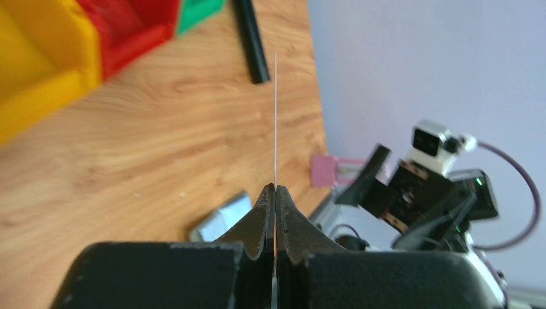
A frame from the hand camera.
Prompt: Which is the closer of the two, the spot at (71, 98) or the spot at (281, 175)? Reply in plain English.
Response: The spot at (71, 98) is closer.

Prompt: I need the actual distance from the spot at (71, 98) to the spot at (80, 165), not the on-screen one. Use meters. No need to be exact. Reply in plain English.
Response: They're about 0.07 m apart.

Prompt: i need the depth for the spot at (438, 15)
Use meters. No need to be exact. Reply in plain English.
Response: Maybe 0.71 m.

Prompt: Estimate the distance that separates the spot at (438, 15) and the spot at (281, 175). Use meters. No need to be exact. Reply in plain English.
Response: It comes to 0.58 m.

